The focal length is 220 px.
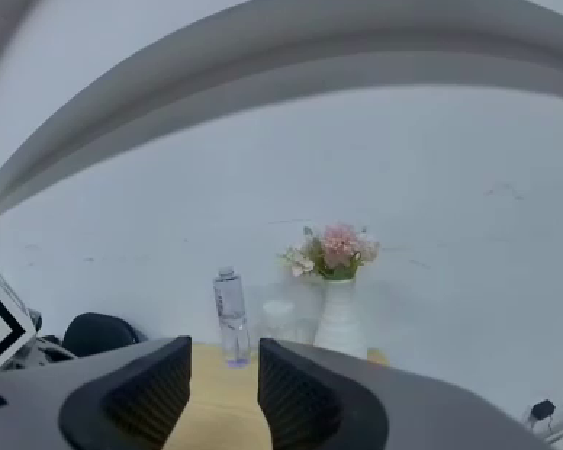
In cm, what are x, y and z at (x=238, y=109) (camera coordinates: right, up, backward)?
(-9.6, 28.8, -50.4)

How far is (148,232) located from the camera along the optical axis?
0.547m

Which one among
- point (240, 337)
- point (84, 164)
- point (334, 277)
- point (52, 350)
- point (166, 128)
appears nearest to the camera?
point (52, 350)

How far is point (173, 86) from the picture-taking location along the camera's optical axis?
1.729 feet

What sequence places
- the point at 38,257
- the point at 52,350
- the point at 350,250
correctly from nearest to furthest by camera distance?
the point at 52,350
the point at 350,250
the point at 38,257

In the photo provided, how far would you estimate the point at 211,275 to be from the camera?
20.49 inches

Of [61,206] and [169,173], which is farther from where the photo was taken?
[61,206]

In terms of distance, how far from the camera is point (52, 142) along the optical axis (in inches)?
21.97

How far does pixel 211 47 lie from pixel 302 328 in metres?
0.704

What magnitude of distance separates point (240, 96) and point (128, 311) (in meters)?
0.730

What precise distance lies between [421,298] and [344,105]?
1.485ft

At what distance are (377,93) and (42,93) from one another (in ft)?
3.559

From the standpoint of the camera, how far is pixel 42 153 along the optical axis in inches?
23.10

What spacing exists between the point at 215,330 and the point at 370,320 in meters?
0.381

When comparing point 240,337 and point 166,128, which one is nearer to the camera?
point 240,337

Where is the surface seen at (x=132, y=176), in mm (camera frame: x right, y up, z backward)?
(-441, 155, -554)

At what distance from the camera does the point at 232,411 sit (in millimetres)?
296

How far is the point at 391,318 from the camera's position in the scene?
46.0cm

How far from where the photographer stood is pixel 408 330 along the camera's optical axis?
454mm

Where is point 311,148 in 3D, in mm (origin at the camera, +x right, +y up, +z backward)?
(69, 168, -483)

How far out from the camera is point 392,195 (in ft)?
1.512

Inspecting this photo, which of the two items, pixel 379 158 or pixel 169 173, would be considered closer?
pixel 379 158

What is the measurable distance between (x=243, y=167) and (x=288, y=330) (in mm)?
368
